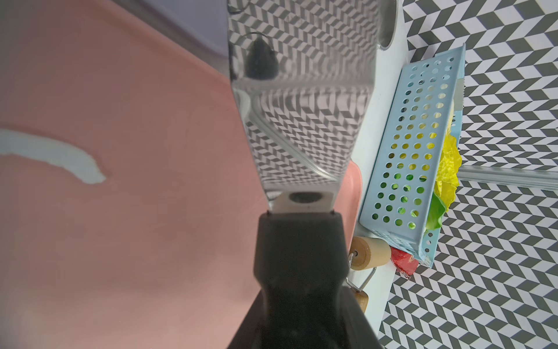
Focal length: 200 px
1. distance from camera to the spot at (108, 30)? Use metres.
Approx. 0.083 metres
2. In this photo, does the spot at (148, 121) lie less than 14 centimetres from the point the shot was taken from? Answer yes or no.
Yes
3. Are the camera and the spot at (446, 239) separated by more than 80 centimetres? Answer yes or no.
No
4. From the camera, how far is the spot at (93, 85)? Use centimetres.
Approx. 8.1 centimetres
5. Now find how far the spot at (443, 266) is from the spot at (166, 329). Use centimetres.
Approx. 67.3 centimetres
